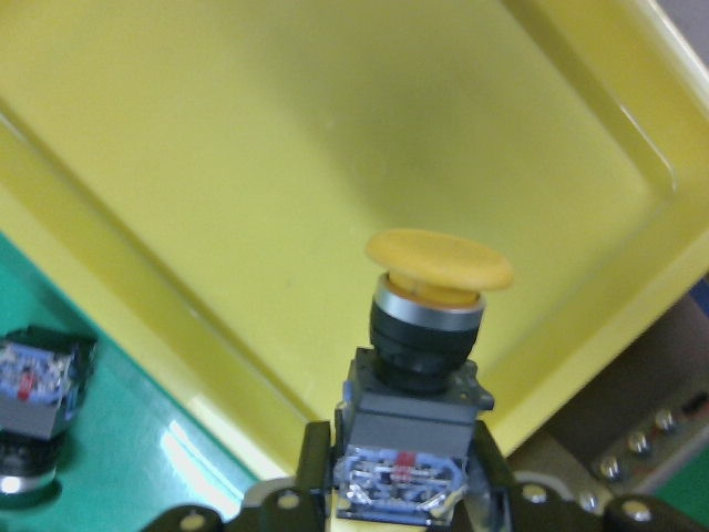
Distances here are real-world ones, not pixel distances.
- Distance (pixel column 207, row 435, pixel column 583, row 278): 19.9 cm
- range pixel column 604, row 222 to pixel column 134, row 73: 23.2 cm
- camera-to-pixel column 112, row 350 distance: 24.7 cm
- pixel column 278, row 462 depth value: 22.7 cm
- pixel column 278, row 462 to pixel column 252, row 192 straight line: 12.3 cm
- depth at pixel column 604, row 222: 25.1 cm
